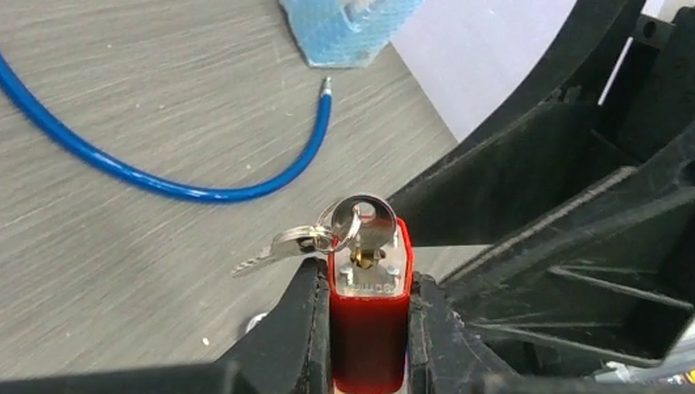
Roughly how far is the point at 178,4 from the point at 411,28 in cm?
37.7

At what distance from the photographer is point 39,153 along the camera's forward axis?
41.7 centimetres

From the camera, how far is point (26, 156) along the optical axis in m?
0.410

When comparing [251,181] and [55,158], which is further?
[251,181]

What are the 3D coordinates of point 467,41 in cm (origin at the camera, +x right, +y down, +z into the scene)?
(17.3, -22.2, 80.5)

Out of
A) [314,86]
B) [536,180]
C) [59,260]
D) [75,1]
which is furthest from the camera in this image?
[314,86]

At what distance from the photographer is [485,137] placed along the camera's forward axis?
192 mm

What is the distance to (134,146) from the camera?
18.51 inches

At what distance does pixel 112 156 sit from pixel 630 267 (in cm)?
39.4

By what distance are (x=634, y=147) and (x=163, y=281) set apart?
0.349 metres

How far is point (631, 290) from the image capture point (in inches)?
6.37

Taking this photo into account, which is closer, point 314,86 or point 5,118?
point 5,118

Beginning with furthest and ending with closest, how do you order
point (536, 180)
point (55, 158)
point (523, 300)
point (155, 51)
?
point (155, 51)
point (55, 158)
point (536, 180)
point (523, 300)

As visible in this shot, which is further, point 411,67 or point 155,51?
point 411,67

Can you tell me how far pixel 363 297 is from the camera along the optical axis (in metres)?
0.119

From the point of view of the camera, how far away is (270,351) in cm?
8.8

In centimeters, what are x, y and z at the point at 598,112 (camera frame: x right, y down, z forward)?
(9.2, -3.1, 20.0)

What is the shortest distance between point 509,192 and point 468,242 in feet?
0.078

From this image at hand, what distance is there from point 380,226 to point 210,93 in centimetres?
45.4

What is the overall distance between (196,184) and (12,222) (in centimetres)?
14.4

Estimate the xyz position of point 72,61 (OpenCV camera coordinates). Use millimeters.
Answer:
(-216, -107, 467)

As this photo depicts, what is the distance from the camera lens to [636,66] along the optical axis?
20.0cm

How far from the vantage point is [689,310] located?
0.533 feet
